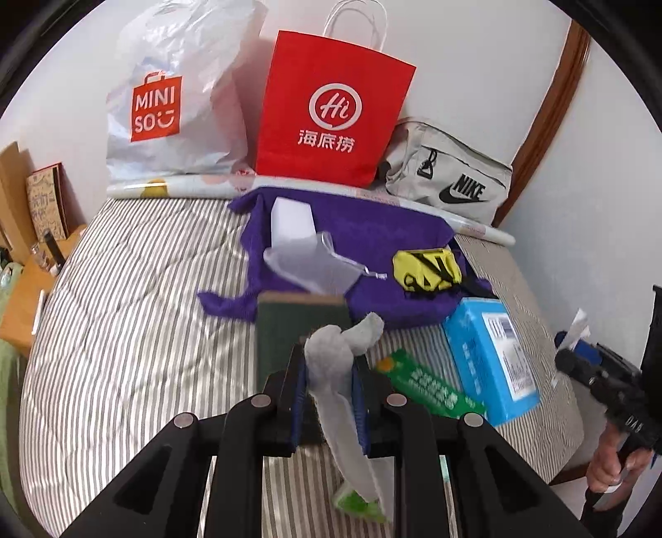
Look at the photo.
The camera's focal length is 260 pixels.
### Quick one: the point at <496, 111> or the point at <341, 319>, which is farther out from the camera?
point at <496, 111>

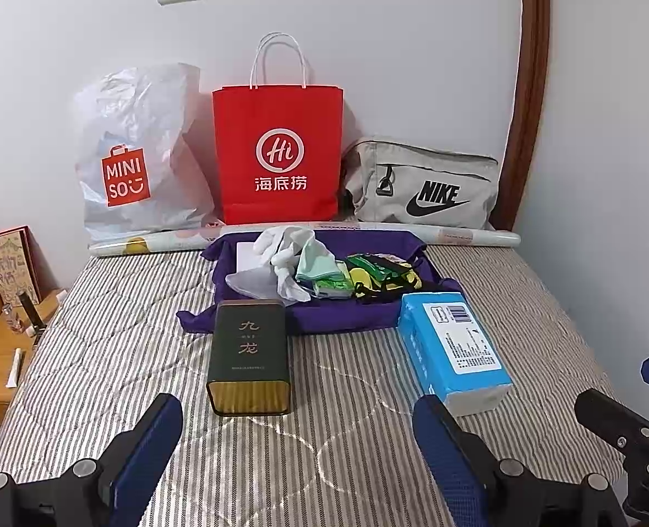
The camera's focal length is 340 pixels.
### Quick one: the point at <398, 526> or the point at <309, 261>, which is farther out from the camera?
point at <309, 261>

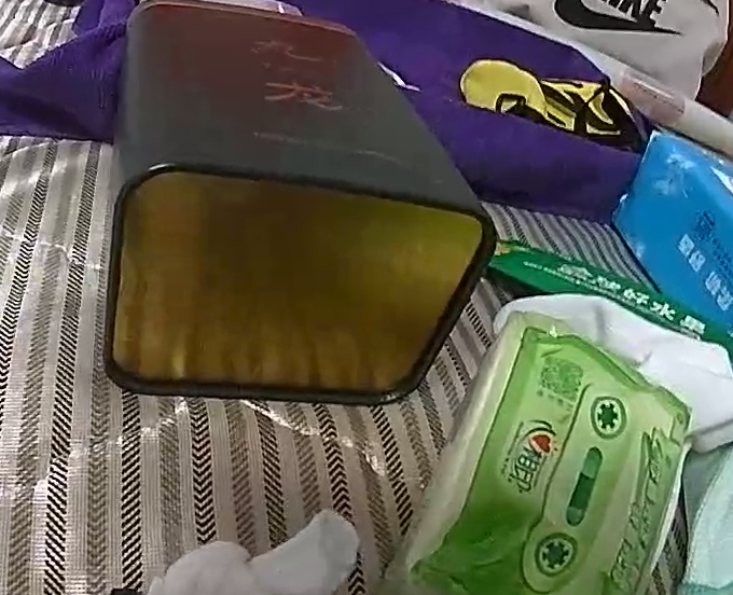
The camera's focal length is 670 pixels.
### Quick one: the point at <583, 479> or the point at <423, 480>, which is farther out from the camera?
point at <423, 480>

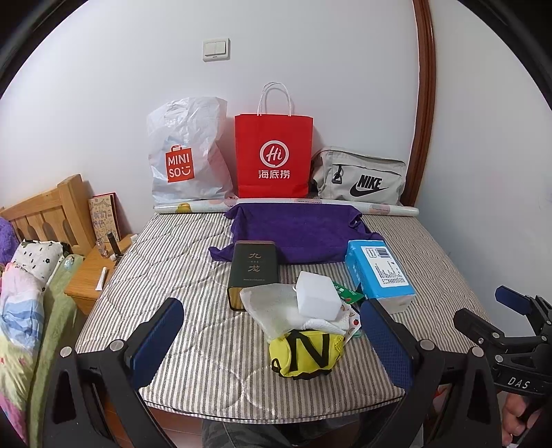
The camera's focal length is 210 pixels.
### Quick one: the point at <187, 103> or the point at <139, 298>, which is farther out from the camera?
point at <187, 103>

